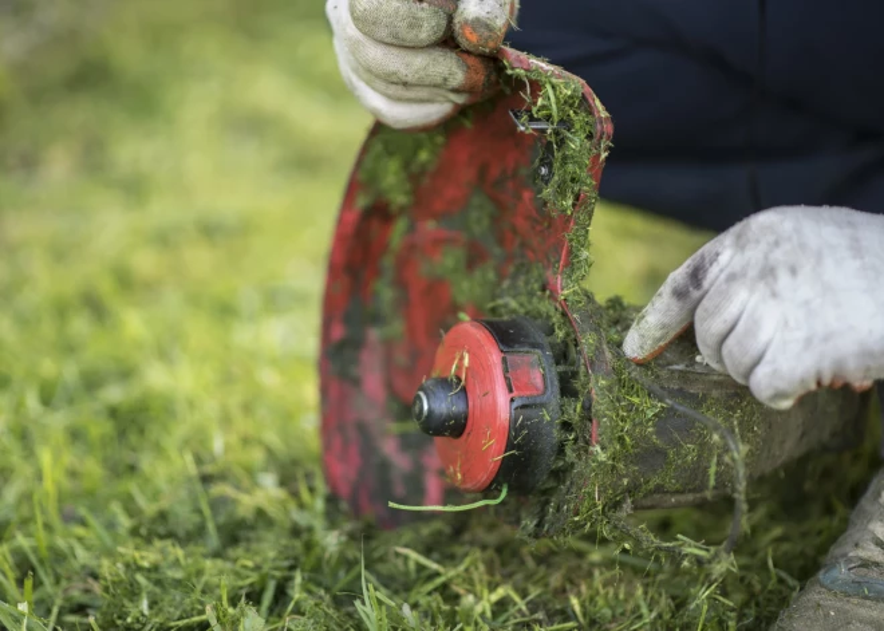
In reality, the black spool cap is 3 centimetres wide.
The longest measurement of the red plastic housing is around 31 centimetres.
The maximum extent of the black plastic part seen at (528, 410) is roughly 9 centimetres.
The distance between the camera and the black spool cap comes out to 72 centimetres.
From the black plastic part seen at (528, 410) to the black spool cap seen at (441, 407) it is 5 centimetres.
